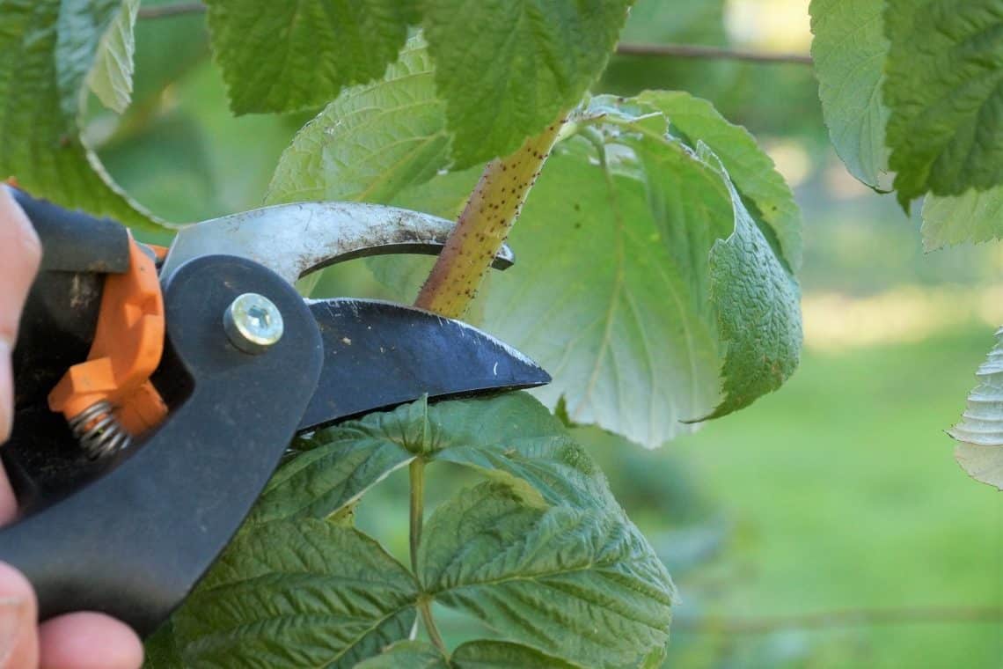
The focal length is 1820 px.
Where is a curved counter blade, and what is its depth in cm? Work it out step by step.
Position in the image: (314, 238)
Opposite edges: (172, 244), (507, 246)
Span in the image = √((507 - 172)² + (246 - 244)²) = 335 px
Actual span ≈ 6.5 cm
Depth = focal length × actual span / span in the image = 1820 × 6.5 / 335 = 35.3 cm
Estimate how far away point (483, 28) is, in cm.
30.1
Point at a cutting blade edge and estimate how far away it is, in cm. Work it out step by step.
Position in the image: (406, 360)
Opposite edges: (325, 358), (548, 374)
Span in the image = √((548 - 325)² + (374 - 358)²) = 224 px
Actual span ≈ 4.4 cm
Depth = focal length × actual span / span in the image = 1820 × 4.4 / 224 = 35.8 cm
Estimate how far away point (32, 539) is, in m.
0.30
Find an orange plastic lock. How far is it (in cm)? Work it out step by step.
Position in the image: (121, 351)
Opposite edges: (115, 417), (145, 254)
Span in the image = √((145 - 115)² + (417 - 254)²) = 166 px
Actual span ≈ 2.9 cm
Depth = focal length × actual span / span in the image = 1820 × 2.9 / 166 = 31.8 cm
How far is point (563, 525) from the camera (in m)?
0.34
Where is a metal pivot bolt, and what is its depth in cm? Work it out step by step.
Position in the image: (252, 323)
Opposite edges: (234, 300), (271, 345)
Span in the image = √((271 - 234)² + (345 - 300)²) = 58 px
Actual span ≈ 1.0 cm
Depth = focal length × actual span / span in the image = 1820 × 1.0 / 58 = 31.4 cm
